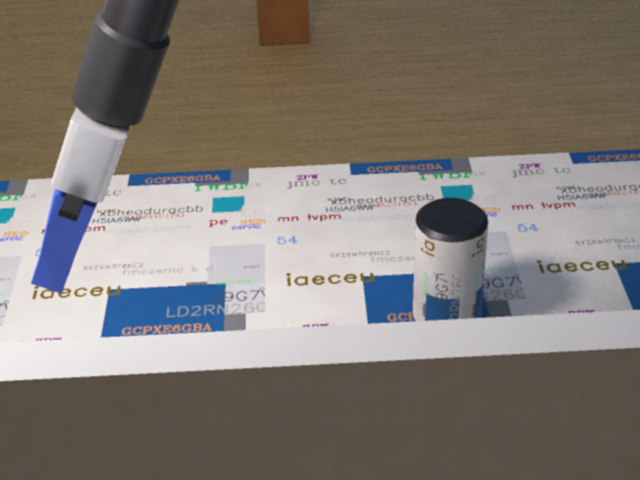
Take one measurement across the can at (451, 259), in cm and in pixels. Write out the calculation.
Actual size ≈ 6.4 cm
Opposite edges: (414, 258), (484, 260)
Size in pixels = sqrt((484 - 414)^2 + (260 - 258)^2) = 70 px
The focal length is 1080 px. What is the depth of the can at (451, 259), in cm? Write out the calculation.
Depth = focal length * actual size / size in pixels = 1080 * 6.4 / 70 = 98.7 cm
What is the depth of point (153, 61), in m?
0.68
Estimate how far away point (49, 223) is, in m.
0.73
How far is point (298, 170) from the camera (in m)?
1.27
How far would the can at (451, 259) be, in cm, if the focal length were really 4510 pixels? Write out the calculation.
Depth = focal length * actual size / size in pixels = 4510 * 6.4 / 70 = 412.3 cm
